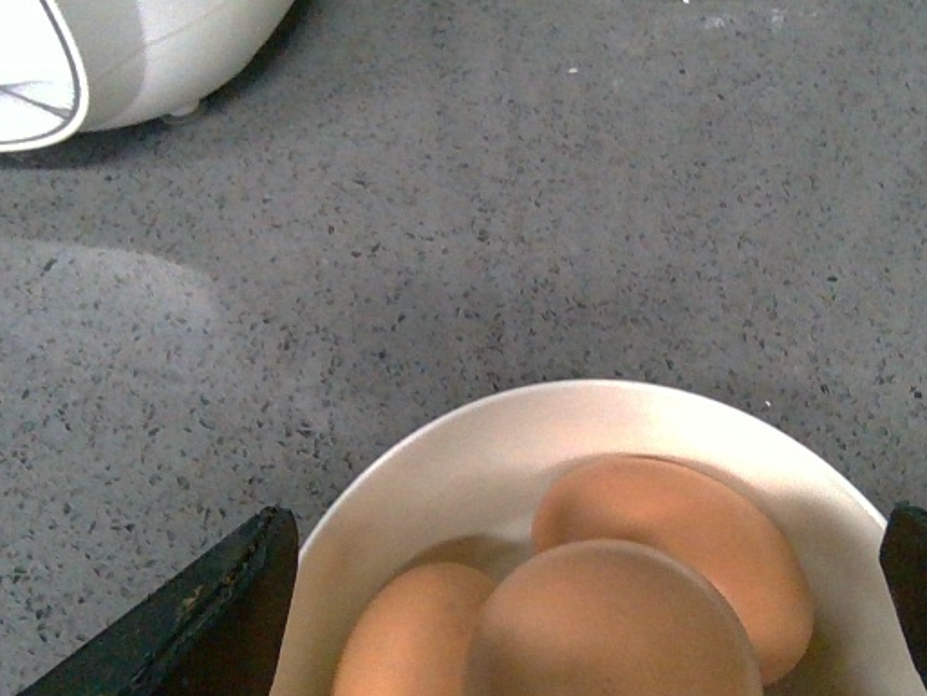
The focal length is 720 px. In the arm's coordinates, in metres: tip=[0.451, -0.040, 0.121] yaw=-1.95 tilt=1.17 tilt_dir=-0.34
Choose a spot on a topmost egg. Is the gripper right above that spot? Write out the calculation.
Topmost egg: pixel (611, 673)
Spot straight below the gripper: (575, 536)
Offset right in the picture ≈ 0.003 m
Offset up in the picture ≈ -0.019 m
Picture right, in the arm's axes = (cos(yaw), sin(yaw)) = (cos(-1.95), sin(-1.95)) = (-0.370, -0.929)
Picture up, in the arm's axes = (-sin(yaw), cos(yaw)) = (0.929, -0.370)
Move = offset right × picture right + offset up × picture up = 0.003 × (-0.370, -0.929) + (-0.019) × (0.929, -0.370) = (-0.019, 0.004) m
New position = tip + move = (0.451, -0.040) + (-0.019, 0.004) = (0.432, -0.036) m
Distance to move = √((-0.019)² + 0.004²) = 0.019 m
Lined up (within 0.02 m)? 0.019 < 0.02, so yes
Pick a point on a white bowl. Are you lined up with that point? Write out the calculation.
White bowl: pixel (479, 451)
Spot straight below the gripper: (575, 536)
Offset right in the picture ≈ -0.019 m
Offset up in the picture ≈ 0.032 m
Picture right, in the arm's axes = (cos(yaw), sin(yaw)) = (cos(-1.95), sin(-1.95)) = (-0.370, -0.929)
Picture up, in the arm's axes = (-sin(yaw), cos(yaw)) = (0.929, -0.370)
Move = offset right × picture right + offset up × picture up = -0.019 × (-0.370, -0.929) + 0.032 × (0.929, -0.370) = (0.037, 0.006) m
New position = tip + move = (0.451, -0.040) + (0.037, 0.006) = (0.488, -0.034) m
Distance to move = √(0.037² + 0.006²) = 0.037 m
Lined up (within 0.02 m)? 0.037 ≥ 0.02, so no
